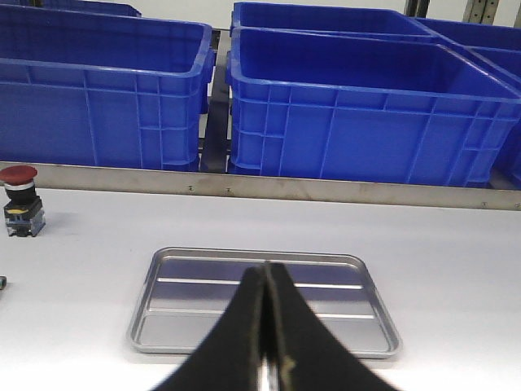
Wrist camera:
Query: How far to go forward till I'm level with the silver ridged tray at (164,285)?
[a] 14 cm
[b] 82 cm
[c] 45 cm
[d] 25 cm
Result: [d]
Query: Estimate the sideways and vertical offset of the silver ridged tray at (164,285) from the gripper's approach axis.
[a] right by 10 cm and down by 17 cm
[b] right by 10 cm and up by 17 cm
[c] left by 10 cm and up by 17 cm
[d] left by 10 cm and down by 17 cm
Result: [d]
